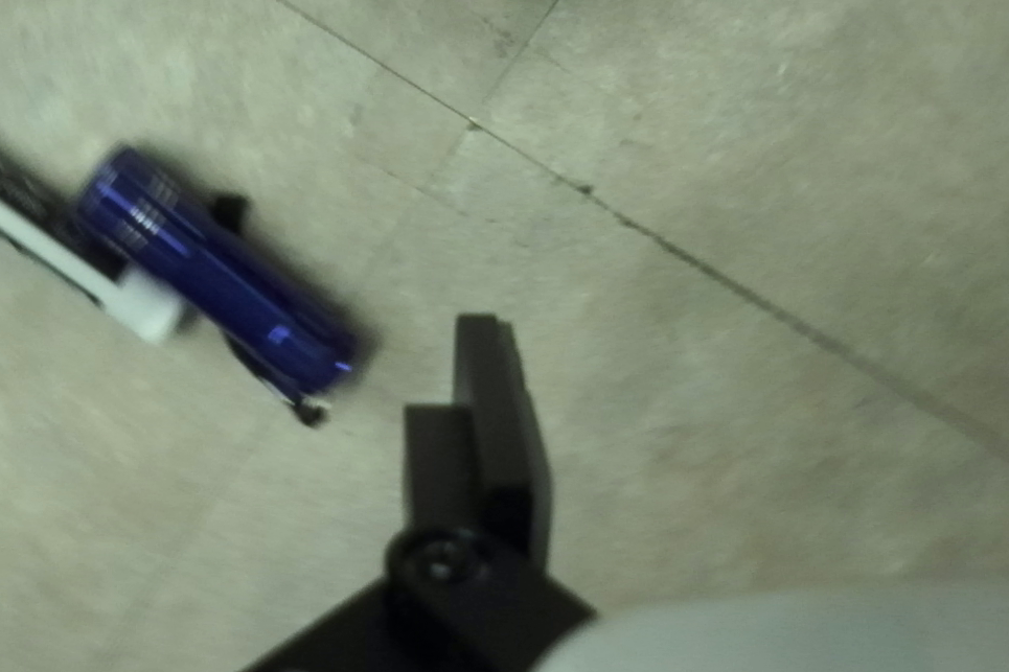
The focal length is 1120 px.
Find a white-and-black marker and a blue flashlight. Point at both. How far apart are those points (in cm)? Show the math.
White-and-black marker: pixel (12, 208), depth ≈ 30.1 cm
Blue flashlight: pixel (207, 270), depth ≈ 30.3 cm
Offset across the image ≈ 5.5 cm
Depth offset = 30.3 - 30.1 = 0.2 cm
Distance = sqrt(offset across the image^2 + depth offset^2) = sqrt(5.5^2 + 0.2^2) = 5.5 cm
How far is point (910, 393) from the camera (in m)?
0.363
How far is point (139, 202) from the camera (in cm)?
29.3
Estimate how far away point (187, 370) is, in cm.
34.6
